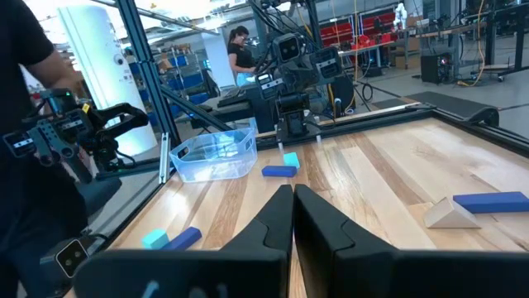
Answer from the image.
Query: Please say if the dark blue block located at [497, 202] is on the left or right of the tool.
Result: right
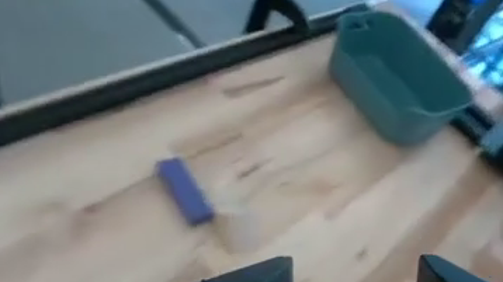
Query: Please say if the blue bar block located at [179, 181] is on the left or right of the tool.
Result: left
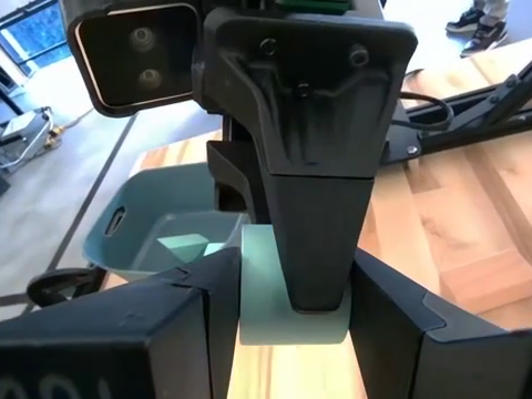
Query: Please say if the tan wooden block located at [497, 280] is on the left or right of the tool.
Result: right
